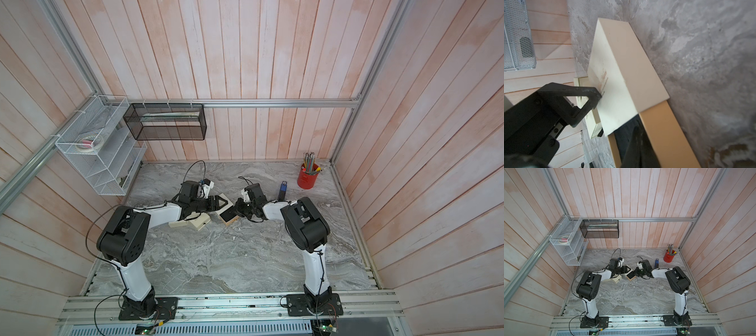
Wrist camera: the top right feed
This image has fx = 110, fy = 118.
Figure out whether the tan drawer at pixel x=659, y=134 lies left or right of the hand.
Right
